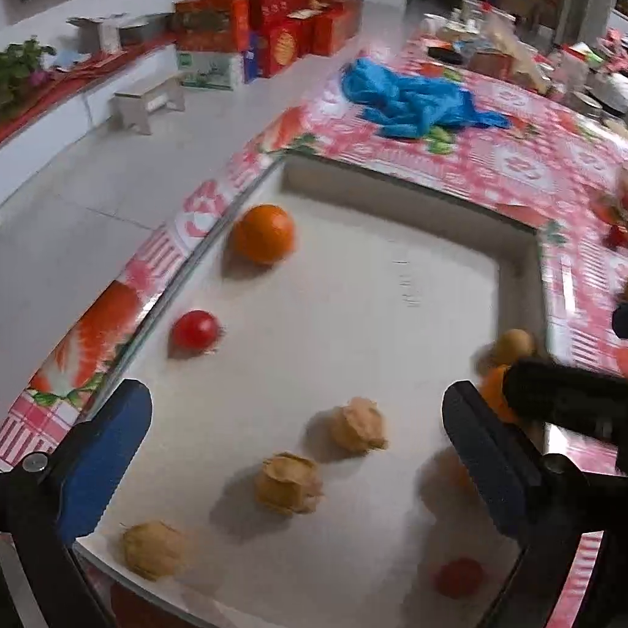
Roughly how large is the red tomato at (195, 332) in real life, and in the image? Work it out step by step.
Actual size ≈ 2.3 cm
Opposite edges: (180, 317), (210, 347)
Apparent size = sqrt((210 - 180)^2 + (347 - 317)^2) = 42 px
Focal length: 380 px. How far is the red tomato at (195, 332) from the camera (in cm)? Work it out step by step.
Distance from the camera = focal length * actual size / apparent size = 380 * 2.3 / 42 = 20.8 cm
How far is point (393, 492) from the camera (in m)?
0.159
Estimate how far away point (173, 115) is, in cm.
151.6
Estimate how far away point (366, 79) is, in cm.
41.0
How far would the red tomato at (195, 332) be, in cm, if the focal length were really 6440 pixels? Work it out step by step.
Distance from the camera = focal length * actual size / apparent size = 6440 * 2.3 / 42 = 352.7 cm
